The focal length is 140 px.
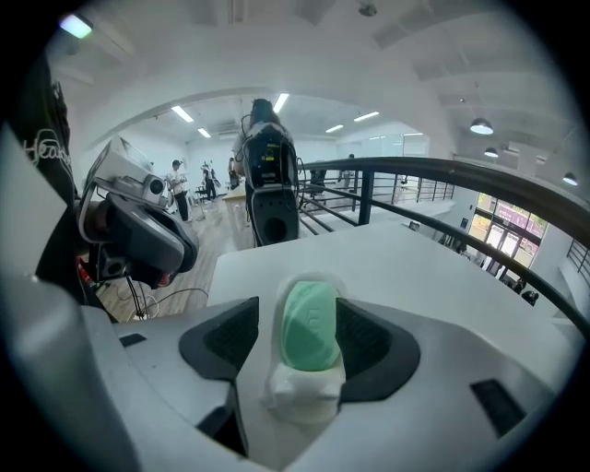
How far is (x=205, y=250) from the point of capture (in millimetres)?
2098

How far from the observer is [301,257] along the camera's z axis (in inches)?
12.72

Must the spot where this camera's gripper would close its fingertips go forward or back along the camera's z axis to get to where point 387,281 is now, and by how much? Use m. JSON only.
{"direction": "forward", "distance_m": 0.128}

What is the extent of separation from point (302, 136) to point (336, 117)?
5.035 feet

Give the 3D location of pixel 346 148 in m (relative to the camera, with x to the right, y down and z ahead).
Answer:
(2.211, -3.653, 5.245)

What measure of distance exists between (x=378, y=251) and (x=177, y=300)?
1.82 metres

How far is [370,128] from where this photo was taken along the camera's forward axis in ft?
14.65

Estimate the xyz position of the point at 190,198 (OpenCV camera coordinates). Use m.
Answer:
(-4.101, -1.379, 4.636)

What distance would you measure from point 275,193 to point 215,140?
20.724ft

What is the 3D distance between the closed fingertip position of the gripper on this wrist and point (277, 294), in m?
0.14

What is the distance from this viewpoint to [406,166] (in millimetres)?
477

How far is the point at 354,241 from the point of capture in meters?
0.37

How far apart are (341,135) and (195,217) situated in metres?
6.36

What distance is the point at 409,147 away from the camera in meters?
4.05

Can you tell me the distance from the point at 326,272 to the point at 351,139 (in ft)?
21.59

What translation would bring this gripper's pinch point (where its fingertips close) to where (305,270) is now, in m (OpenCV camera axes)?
(0.030, 0.024, 0.178)

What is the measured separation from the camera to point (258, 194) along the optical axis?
0.74 metres

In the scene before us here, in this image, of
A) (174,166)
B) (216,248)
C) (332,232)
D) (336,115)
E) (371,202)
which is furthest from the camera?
(336,115)

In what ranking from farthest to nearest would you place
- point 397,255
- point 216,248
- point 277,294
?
point 216,248 > point 397,255 > point 277,294

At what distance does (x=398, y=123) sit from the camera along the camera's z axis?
364.5 cm

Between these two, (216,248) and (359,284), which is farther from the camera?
(216,248)

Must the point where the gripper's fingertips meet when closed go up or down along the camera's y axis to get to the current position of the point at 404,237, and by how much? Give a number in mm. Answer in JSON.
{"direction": "up", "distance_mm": 41}

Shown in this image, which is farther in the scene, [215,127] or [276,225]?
[215,127]

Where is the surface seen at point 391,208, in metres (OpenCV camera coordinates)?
(0.499, -0.129, 0.630)

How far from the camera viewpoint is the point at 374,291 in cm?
21.8

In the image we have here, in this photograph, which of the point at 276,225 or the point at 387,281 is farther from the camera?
the point at 276,225

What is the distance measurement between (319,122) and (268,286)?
629.1 centimetres
